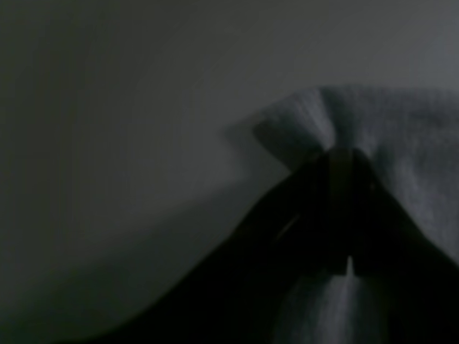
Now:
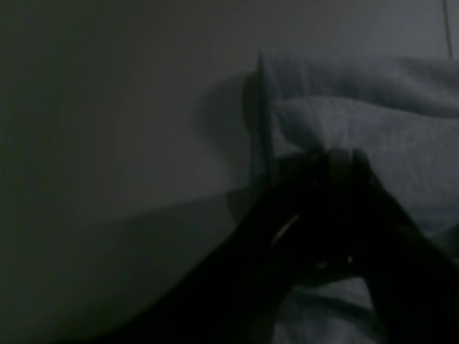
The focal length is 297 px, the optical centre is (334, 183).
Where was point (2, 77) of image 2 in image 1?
out of view
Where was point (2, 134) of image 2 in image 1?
out of view
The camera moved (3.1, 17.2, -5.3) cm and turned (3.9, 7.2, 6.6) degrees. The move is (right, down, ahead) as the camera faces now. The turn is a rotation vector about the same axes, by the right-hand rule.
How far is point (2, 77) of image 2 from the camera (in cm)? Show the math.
Same point in image 1: out of view, so can't triangulate
Depth by eye ≈ 14.0 cm
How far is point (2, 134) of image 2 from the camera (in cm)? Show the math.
Same point in image 1: out of view, so can't triangulate
Depth by eye ≈ 13.8 cm
